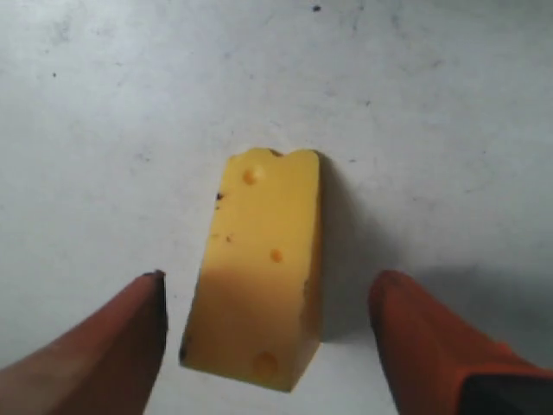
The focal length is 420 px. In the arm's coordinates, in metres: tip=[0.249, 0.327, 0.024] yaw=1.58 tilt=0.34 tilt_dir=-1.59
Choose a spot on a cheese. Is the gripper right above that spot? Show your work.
Cheese: at (252, 330)
Where the gripper would land: (273, 302)
Gap right in the picture ~ -0.001 m
Gap up in the picture ~ -0.002 m
Picture right, in the arm's axes = (cos(yaw), sin(yaw)) = (cos(1.58), sin(1.58)) = (-0.009, 1.000)
Picture up, in the arm's axes = (-sin(yaw), cos(yaw)) = (-1.000, -0.009)
Move = gap right * picture right + gap up * picture up = -0.001 * (-0.009, 1.000) + (-0.002) * (-1.000, -0.009) = (0.002, -0.001) m
Target = tip + move = (0.249, 0.327) + (0.002, -0.001) = (0.251, 0.326) m
Length of the move = sqrt(0.002**2 + (-0.001)**2) = 0.002 m
Lined up (within 0.02 m)? 0.002 < 0.02, so yes
